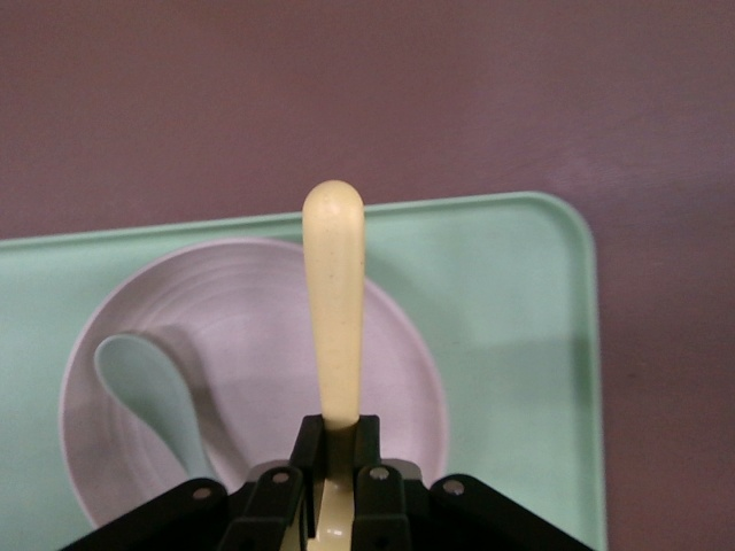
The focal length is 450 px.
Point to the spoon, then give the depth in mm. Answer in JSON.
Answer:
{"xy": [148, 390], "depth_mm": 228}

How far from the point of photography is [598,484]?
0.796 ft

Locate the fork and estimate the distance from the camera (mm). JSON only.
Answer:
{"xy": [333, 300], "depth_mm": 127}

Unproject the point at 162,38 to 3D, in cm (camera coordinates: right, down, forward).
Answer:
(-11.0, -12.6, 23.2)

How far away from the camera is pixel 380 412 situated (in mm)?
243

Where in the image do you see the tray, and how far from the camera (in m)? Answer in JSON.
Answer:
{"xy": [517, 343], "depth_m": 0.238}

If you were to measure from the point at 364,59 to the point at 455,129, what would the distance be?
60 mm

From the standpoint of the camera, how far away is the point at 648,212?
233 millimetres

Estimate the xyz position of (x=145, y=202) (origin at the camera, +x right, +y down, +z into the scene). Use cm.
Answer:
(-12.2, -4.1, 23.9)

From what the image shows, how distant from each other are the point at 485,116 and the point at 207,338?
18.8cm

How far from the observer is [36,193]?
24.1 cm

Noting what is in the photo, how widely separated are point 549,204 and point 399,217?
0.077 metres

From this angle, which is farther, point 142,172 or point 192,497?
point 142,172

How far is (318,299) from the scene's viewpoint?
0.420 ft

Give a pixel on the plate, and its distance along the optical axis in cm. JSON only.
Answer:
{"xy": [392, 343], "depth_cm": 23.9}

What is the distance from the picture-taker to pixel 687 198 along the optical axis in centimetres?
23.1

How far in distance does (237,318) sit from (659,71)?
25.5 cm

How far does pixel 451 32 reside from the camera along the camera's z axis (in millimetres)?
228

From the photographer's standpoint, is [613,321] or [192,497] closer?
[192,497]

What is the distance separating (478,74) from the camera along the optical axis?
0.752ft
